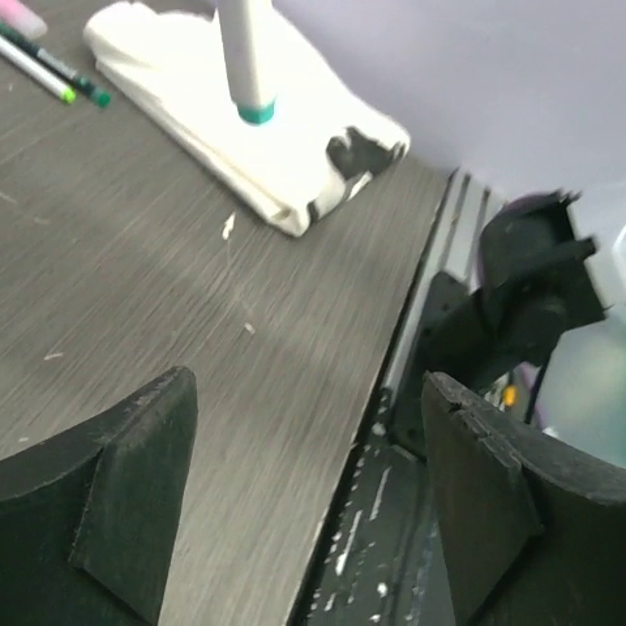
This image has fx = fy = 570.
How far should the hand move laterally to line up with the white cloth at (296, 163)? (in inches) 0.6in left
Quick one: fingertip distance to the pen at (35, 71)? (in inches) 14.8in
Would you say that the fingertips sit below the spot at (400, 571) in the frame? no
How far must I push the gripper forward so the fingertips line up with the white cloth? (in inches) 12.2in
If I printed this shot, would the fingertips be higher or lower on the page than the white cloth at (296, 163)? lower
